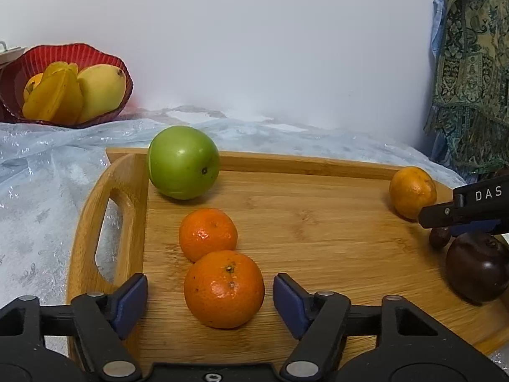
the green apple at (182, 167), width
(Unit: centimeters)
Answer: 5.7cm.
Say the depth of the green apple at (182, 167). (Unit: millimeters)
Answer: 227mm.
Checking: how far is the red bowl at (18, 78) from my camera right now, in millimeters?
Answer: 394mm.
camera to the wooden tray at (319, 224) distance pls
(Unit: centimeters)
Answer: 24.9cm.
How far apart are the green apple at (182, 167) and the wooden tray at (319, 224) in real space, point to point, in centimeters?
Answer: 12.1cm.
